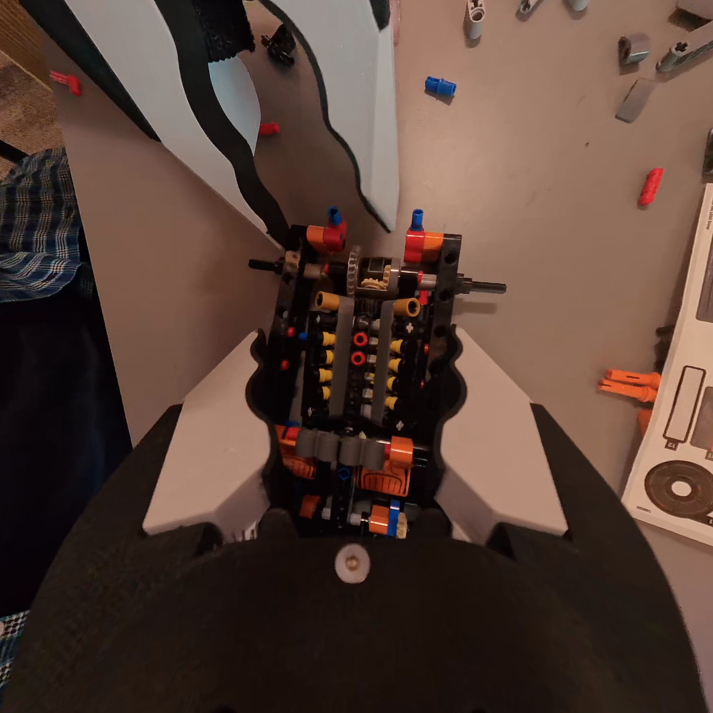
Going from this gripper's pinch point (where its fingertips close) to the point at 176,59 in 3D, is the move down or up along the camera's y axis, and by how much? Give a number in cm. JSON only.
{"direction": "up", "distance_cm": 7.1}

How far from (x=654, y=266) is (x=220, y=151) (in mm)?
188

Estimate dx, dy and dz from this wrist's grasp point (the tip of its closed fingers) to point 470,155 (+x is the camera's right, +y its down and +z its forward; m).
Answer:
(0.057, -0.087, -0.001)

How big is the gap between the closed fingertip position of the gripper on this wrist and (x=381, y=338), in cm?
2.9

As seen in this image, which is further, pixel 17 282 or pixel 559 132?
pixel 17 282

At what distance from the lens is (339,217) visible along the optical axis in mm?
138

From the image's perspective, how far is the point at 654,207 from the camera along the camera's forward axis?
136mm

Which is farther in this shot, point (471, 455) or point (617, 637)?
point (471, 455)

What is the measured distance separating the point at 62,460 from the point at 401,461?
0.244 m

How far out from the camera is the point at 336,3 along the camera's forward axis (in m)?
0.074

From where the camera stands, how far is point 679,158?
0.135 metres

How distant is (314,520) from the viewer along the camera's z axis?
0.422 ft

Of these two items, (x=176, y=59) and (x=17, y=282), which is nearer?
(x=176, y=59)

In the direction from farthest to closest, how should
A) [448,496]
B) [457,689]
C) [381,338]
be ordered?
[381,338]
[448,496]
[457,689]

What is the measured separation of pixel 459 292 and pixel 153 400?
0.610 ft

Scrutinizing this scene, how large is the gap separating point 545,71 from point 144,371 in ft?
0.886

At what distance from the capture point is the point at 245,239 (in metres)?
0.174

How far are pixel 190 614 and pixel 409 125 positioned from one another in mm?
203

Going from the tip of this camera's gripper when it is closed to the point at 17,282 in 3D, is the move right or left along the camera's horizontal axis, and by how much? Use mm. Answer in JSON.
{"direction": "left", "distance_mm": 259}

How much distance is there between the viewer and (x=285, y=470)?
127 millimetres

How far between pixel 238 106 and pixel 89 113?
0.500ft

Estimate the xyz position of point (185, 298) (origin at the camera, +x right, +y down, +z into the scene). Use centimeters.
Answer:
(-10.3, -3.5, 18.0)

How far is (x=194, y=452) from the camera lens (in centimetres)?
7.2

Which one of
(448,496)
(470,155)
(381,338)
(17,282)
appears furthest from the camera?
(17,282)

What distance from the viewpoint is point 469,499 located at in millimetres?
65

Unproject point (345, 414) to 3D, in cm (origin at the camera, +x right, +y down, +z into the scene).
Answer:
(-0.5, 2.5, 12.9)

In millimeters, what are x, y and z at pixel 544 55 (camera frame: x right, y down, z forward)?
(92, -147, 146)
